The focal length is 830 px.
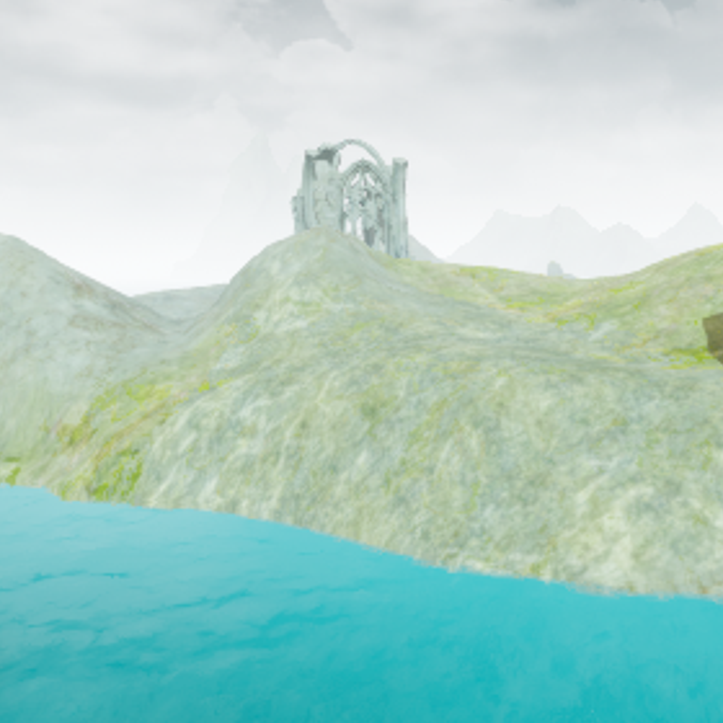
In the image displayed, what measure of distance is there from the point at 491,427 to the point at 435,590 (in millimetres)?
4403

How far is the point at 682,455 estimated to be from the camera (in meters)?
17.8

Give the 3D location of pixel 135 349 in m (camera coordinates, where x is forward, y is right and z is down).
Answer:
(32.70, -8.08, -0.53)

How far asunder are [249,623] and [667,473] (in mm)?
10037

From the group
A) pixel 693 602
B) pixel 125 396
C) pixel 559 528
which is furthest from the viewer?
pixel 125 396

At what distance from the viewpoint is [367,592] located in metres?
18.8

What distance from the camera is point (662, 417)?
744 inches

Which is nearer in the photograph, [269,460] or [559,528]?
[559,528]

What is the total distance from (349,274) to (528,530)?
16.3 meters

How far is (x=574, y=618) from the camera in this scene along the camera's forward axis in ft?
51.7

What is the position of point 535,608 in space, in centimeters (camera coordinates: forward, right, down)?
(1634, 352, 486)

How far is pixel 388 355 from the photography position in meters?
24.9

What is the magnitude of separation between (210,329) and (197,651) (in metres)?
15.4

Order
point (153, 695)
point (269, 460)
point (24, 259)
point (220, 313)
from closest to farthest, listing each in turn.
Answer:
point (153, 695) → point (269, 460) → point (220, 313) → point (24, 259)

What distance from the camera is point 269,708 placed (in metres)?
17.4

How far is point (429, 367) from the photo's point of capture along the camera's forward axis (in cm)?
2321

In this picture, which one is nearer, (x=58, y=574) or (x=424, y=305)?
(x=58, y=574)

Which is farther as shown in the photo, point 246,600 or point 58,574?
point 58,574

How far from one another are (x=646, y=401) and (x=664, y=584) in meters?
5.24

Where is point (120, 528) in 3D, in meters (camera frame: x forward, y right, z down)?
(24.94, -6.46, 4.56)

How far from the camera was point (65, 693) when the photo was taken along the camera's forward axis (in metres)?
19.4

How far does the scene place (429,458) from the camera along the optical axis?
67.8ft

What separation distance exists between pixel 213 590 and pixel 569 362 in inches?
432
